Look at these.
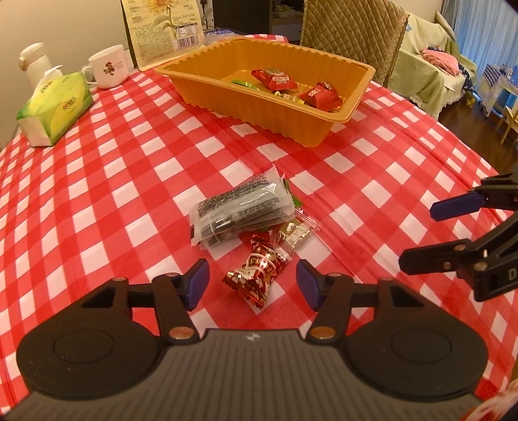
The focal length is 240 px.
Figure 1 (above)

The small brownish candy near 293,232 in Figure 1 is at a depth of 19.6 centimeters.
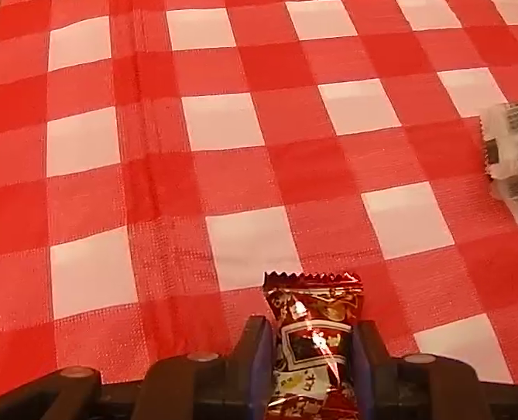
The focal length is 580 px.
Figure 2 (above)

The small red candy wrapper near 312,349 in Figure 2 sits 15.0 centimeters from the camera.
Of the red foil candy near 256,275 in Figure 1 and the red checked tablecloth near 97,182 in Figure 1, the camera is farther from the red checked tablecloth.
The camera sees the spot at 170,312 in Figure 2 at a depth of 17.9 centimeters.
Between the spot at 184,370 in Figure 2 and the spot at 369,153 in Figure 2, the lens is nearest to the spot at 184,370 in Figure 2.
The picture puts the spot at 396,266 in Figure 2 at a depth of 19.3 centimeters.
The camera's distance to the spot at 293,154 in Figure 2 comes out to 21.5 centimeters.
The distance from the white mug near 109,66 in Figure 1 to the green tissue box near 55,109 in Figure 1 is 16.0 centimeters.
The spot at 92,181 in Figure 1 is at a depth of 25.3 centimeters.
